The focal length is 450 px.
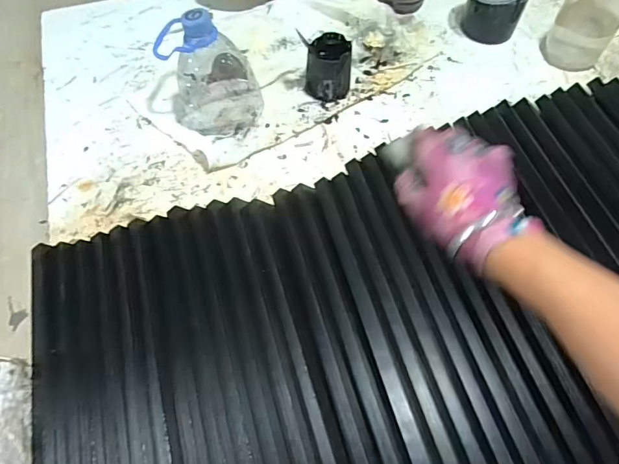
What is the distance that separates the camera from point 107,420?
357 millimetres

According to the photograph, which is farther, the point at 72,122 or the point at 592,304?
the point at 72,122

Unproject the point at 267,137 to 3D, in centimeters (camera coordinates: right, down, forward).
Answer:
(-5.2, -11.8, 55.7)

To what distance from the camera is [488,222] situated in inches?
13.96

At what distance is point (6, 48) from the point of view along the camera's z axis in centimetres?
65.5

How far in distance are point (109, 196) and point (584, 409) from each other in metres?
0.513

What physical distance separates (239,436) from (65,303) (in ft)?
0.657

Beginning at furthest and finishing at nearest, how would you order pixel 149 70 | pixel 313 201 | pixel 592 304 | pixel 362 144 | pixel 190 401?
pixel 149 70, pixel 362 144, pixel 313 201, pixel 190 401, pixel 592 304

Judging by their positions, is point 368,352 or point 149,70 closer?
point 368,352

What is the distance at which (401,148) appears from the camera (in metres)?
0.462

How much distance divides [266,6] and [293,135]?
26.1 centimetres

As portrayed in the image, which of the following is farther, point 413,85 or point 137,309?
point 413,85

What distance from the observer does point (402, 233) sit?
44.0 centimetres

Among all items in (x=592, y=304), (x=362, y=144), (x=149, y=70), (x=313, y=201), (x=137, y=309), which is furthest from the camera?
(x=149, y=70)

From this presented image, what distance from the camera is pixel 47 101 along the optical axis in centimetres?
59.3

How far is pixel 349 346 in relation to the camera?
0.386 m

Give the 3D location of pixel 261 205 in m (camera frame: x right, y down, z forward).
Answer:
(-0.050, -0.027, 0.463)

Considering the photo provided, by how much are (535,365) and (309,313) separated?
0.195 meters

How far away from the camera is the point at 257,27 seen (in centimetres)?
66.3

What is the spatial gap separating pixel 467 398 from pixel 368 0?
1.801 ft

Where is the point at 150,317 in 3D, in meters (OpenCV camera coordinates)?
(-0.143, 0.077, 0.401)

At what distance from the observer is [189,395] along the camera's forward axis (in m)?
0.367

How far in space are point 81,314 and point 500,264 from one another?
35.9 centimetres
